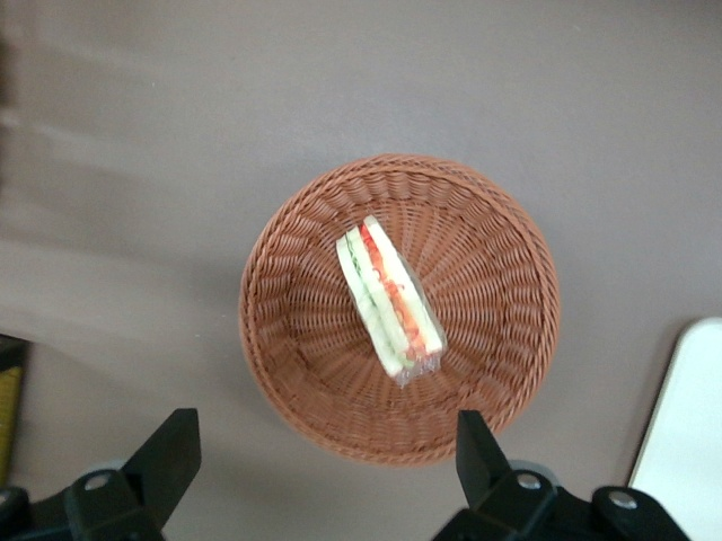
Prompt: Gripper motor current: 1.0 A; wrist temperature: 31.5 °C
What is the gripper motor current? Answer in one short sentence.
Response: The gripper motor current is 1.0 A.

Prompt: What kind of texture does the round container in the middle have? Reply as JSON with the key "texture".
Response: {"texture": "woven"}

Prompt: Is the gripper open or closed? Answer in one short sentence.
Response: The gripper is open.

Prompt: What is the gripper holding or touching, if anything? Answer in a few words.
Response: Nothing at all

Prompt: For this photo, is the point at (358, 85) or the sandwich at (388, 299) closer to the camera?
Response: The sandwich at (388, 299)

